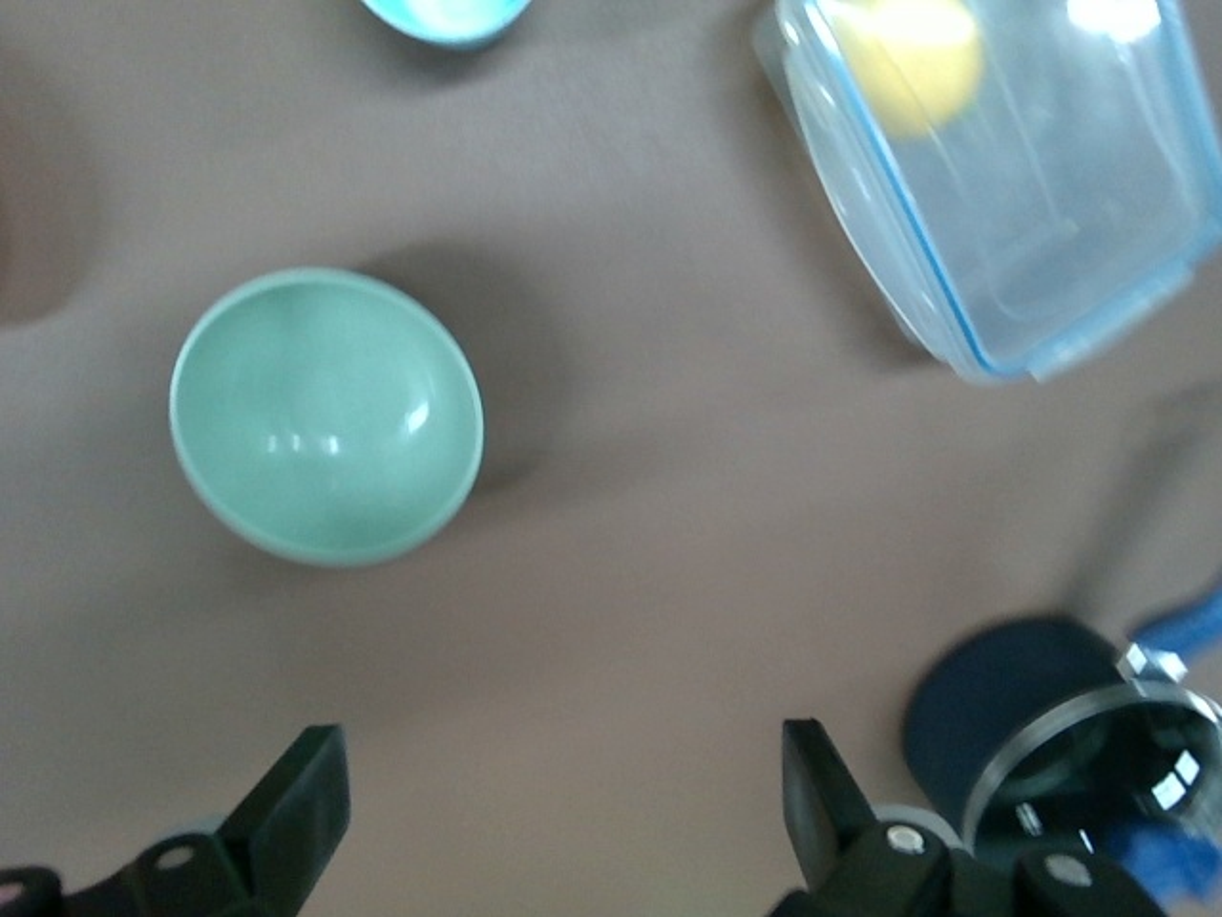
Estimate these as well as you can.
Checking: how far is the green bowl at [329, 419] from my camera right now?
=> That's 37.5 cm.
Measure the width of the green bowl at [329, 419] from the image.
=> The green bowl at [329, 419]: about 13.6 cm.
